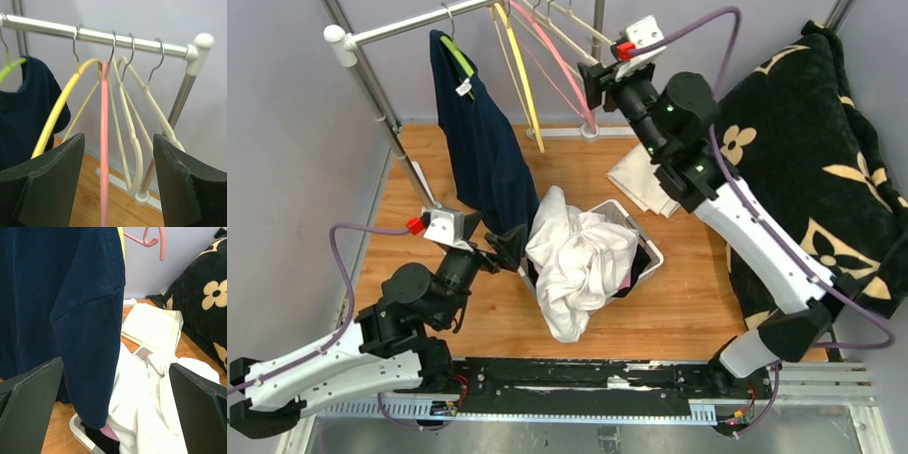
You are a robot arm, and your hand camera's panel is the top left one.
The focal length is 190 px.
Could you tell me how far to the left or right the shirt at pixel (8, 119) is from the fingers? [inches] Left: 7.1in
Project the fingertip-to-shirt at pixel (8, 119) vector onto the approach axis: how long is it? [inches] 3.9in
